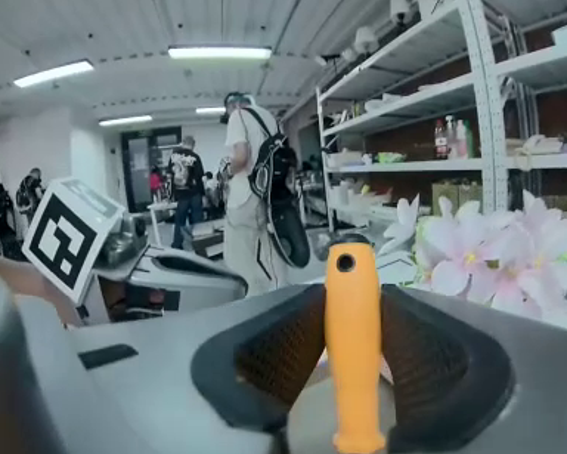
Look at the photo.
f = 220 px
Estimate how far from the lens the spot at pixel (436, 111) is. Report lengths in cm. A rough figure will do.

133

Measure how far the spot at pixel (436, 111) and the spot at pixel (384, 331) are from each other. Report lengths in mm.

1924

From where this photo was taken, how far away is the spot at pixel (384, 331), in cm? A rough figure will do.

10

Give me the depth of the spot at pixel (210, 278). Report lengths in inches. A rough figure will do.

8

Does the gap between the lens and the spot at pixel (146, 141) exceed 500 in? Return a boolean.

false

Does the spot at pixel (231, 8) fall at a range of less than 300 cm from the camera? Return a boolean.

true

